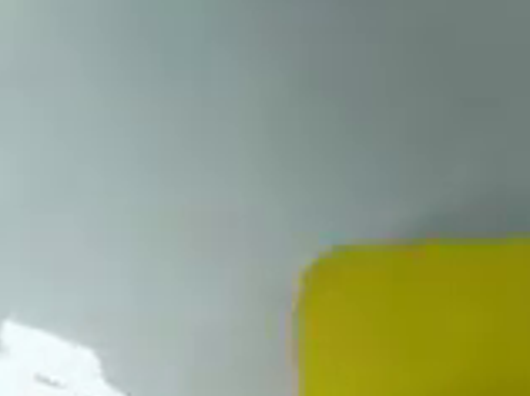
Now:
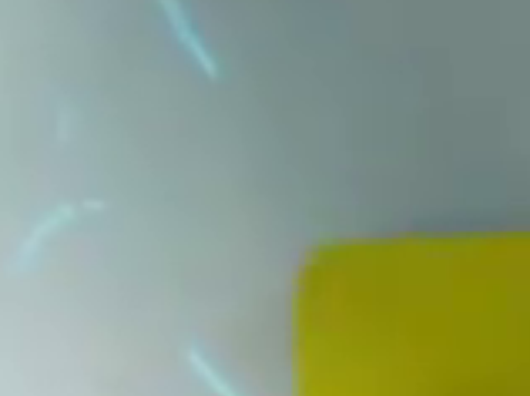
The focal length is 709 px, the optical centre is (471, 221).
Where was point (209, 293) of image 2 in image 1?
[150, 271]
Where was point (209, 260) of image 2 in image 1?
[154, 240]
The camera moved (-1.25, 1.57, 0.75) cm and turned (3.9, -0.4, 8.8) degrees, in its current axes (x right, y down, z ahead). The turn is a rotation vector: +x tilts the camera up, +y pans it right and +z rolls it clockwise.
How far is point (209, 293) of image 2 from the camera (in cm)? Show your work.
Same point in image 1: (150, 271)
Lens distortion: too large to triangulate
Depth ≈ 12.7 cm
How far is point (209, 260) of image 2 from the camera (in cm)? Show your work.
Same point in image 1: (154, 240)
Lens distortion: too large to triangulate
Depth ≈ 12.8 cm
